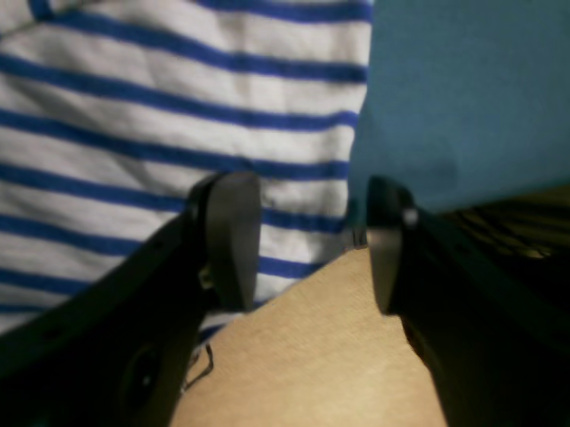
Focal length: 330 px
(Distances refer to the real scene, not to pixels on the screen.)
[INFO] measured distance the spot at (522, 99) to the spot at (462, 107): 0.027 meters
[INFO] the spot at (545, 127) observed depth: 0.127 meters
[INFO] the spot at (462, 107) camera distance: 0.123 meters
[INFO] real distance the spot at (448, 60) to the spot at (553, 55): 0.047 meters
[INFO] 3D dist the spot at (390, 47) to the spot at (545, 127): 0.074 meters
